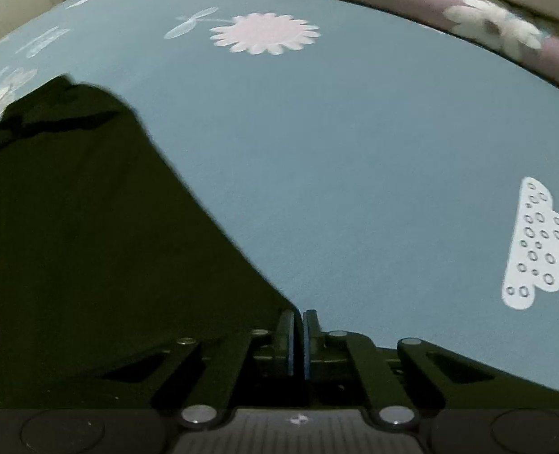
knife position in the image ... no knife in this image
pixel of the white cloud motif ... (538, 245)
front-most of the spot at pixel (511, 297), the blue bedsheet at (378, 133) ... the spot at pixel (511, 297)
